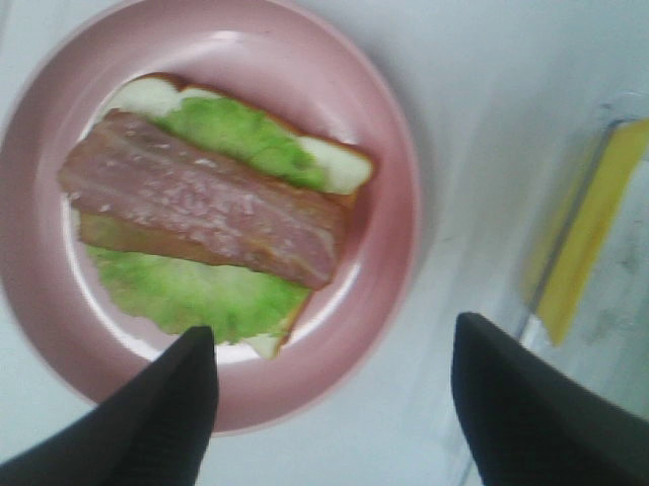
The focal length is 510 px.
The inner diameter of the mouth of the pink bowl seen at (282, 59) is 199 mm.
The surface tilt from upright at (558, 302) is 5°.
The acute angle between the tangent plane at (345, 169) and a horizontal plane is 11°.
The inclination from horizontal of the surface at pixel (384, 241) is 51°.
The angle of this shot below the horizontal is 80°.
